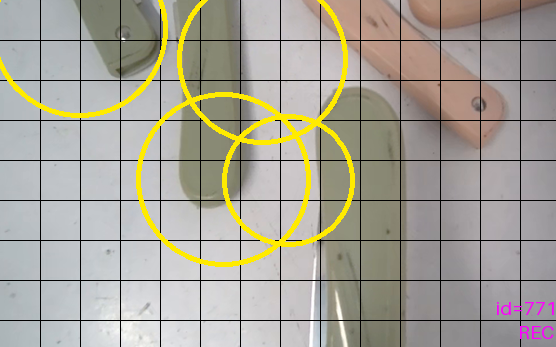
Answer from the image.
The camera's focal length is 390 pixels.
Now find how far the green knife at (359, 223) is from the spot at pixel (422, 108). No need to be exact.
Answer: 3 in.
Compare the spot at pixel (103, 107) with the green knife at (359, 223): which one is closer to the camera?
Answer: The green knife at (359, 223).
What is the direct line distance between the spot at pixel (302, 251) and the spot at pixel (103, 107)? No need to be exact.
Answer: 4 in.
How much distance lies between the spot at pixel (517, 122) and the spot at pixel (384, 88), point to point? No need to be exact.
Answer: 2 in.
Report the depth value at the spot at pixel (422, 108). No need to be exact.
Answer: 6 in.
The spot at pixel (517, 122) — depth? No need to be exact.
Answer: 6 in.
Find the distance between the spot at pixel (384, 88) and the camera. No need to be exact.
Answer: 6 in.
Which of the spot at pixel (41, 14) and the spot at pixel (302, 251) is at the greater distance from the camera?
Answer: The spot at pixel (41, 14).
